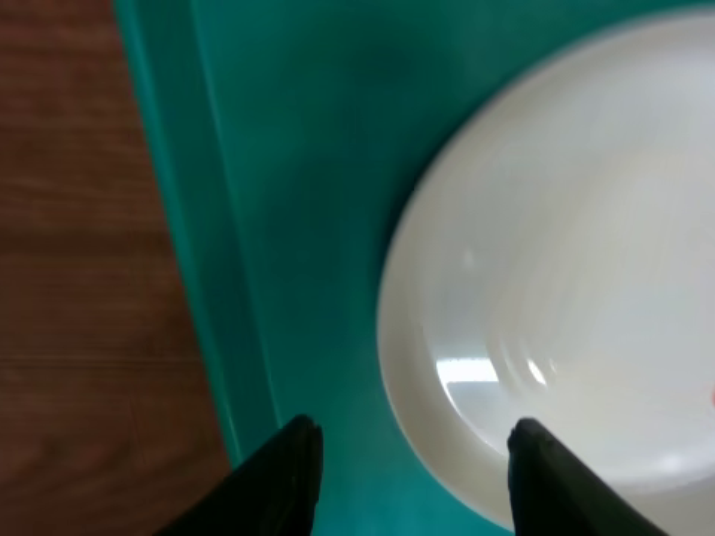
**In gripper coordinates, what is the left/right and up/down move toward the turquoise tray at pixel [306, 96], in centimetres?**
left 3.3 cm, up 5.5 cm

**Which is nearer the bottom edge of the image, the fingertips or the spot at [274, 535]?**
the spot at [274, 535]

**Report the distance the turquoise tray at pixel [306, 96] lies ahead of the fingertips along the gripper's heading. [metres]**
0.084 m

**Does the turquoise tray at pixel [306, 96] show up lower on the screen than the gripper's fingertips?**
no

